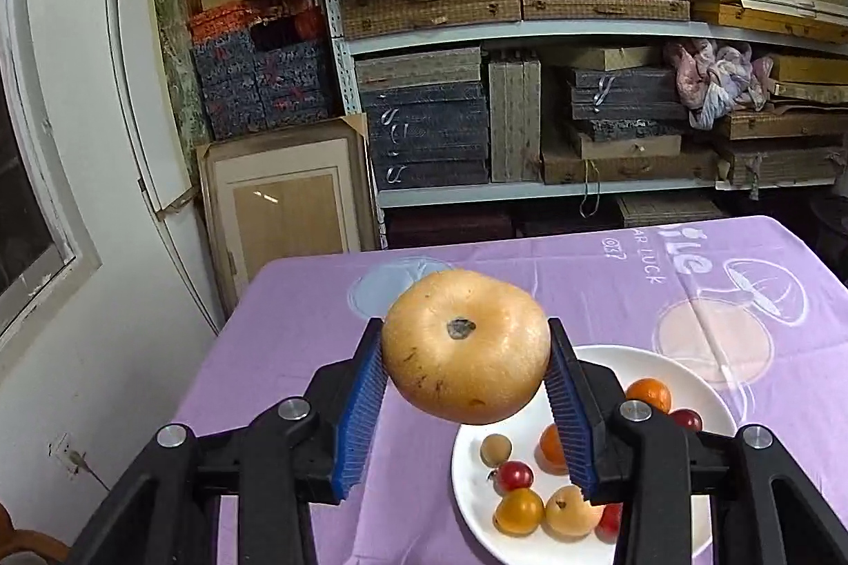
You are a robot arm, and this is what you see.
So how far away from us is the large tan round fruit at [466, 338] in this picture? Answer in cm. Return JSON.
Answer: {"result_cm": 10.1}
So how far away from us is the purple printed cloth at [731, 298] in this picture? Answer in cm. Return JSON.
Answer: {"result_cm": 48.9}
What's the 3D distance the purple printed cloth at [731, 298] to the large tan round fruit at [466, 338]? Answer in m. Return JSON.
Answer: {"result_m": 0.534}
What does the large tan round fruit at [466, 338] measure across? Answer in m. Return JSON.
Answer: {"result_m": 0.043}
